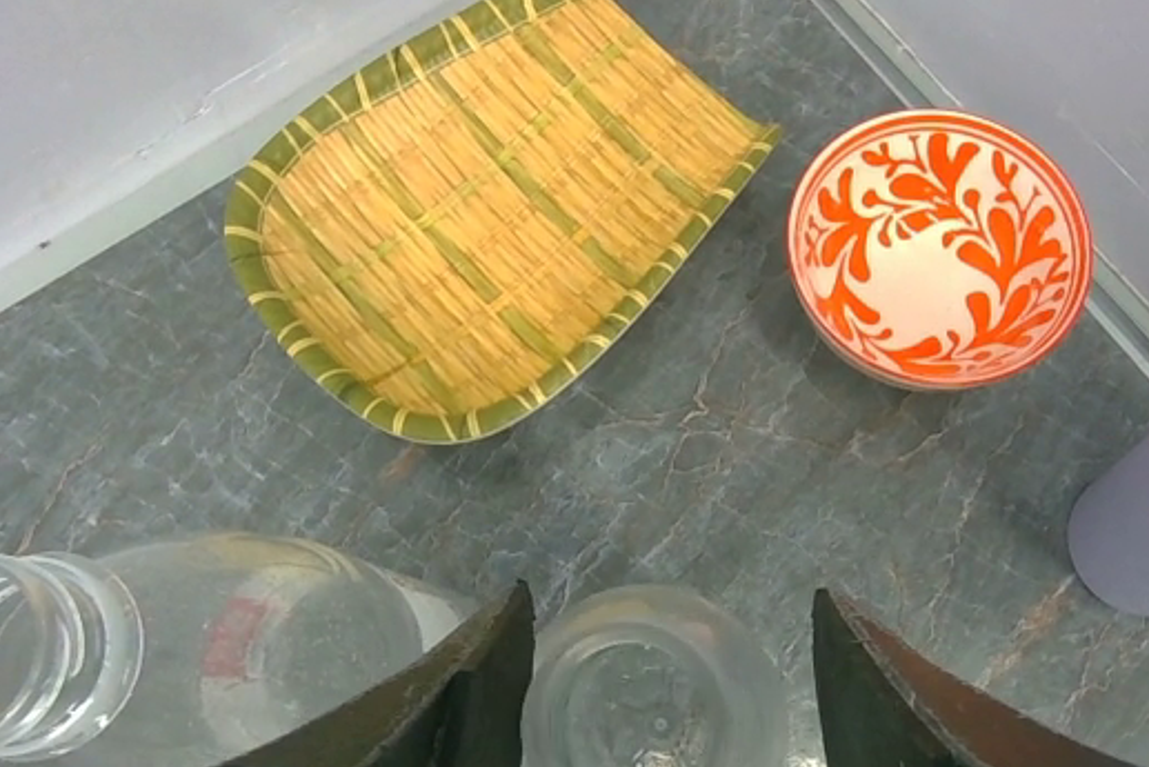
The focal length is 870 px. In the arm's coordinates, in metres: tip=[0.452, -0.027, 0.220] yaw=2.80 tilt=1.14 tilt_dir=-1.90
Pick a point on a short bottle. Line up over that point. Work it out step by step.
Short bottle: at (143, 665)
Going straight down, the gripper lands at: (691, 681)
Gap right in the picture ≈ -0.090 m
Gap up in the picture ≈ -0.009 m
Picture right, in the arm's axes = (cos(yaw), sin(yaw)) = (cos(2.80), sin(2.80)) = (-0.942, 0.335)
Picture up, in the arm's axes = (-sin(yaw), cos(yaw)) = (-0.335, -0.942)
Move = gap right × picture right + gap up × picture up = -0.090 × (-0.942, 0.335) + (-0.009) × (-0.335, -0.942) = (0.088, -0.022) m
Goal = tip + move = (0.452, -0.027) + (0.088, -0.022) = (0.540, -0.049) m
Distance to move = √(0.088² + (-0.022)²) = 0.091 m
Lined up to begin with (within 0.02 m)? 0.091 ≥ 0.02, so no
